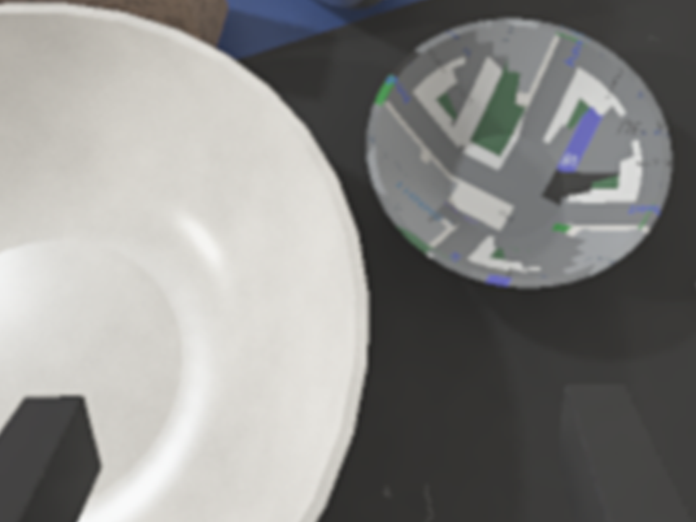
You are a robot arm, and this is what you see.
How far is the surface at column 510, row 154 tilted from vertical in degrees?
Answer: 90 deg.
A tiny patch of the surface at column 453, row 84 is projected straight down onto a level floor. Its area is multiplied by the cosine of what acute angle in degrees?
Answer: 48 deg.
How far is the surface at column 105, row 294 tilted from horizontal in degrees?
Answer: 0 deg.
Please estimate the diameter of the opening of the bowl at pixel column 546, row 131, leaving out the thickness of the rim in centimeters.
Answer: 8 centimetres.
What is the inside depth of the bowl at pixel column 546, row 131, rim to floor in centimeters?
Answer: 3 centimetres.
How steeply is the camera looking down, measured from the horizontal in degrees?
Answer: 69 deg.
